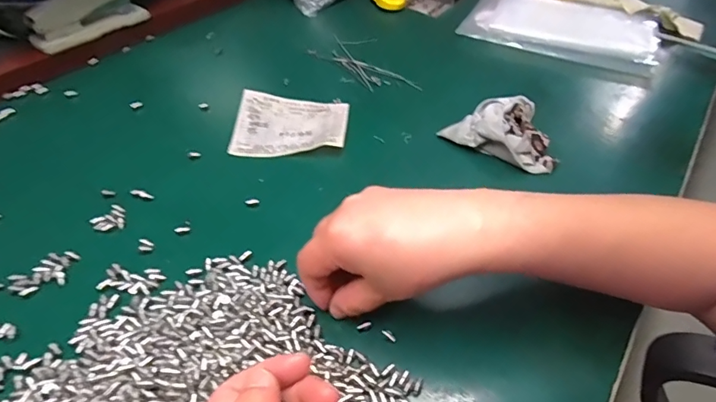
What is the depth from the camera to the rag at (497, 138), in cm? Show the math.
Edge pixels: (443, 128), (552, 171)
Real size across the view ≈ 12.1 cm
Size in pixels = √((552 − 443)² + (171 − 128)²) = 117 px
Focal length ≈ 460 px
Depth = focal length × real size / size in pixels = 460 × 12.1 / 117 = 47.6 cm
